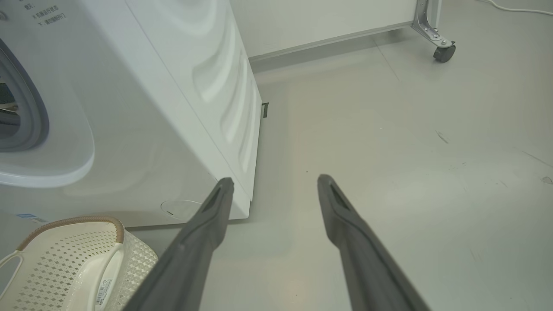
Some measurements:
> Quick one: the point at <80, 229> nearer the lens than the point at <394, 244>? (Y/N)
N
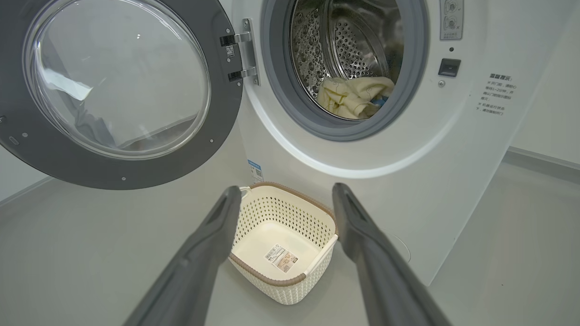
> Quick one: the point at <280, 131> nearer the lens than the point at <297, 286>? (Y/N)
N
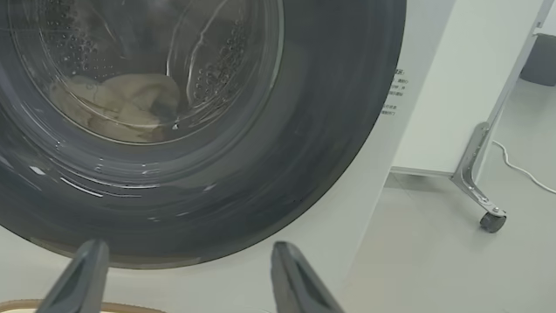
> Quick one: the point at <85, 272> nearer the lens than the point at <254, 170>? (Y/N)
Y
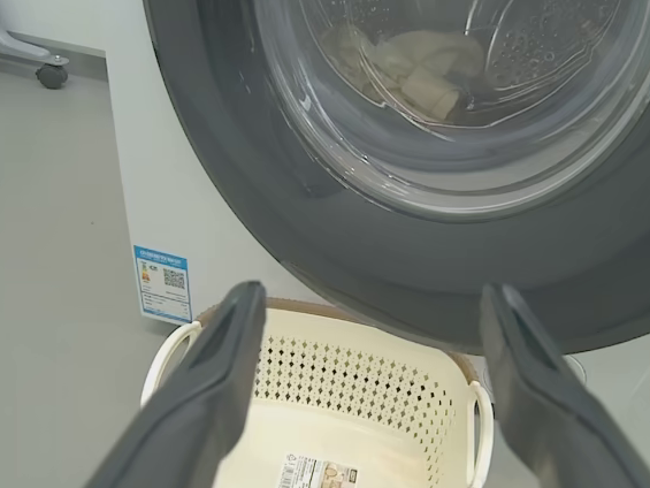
> Quick one: the point at <39, 170> nearer the lens than the point at <311, 406>? (Y/N)
N
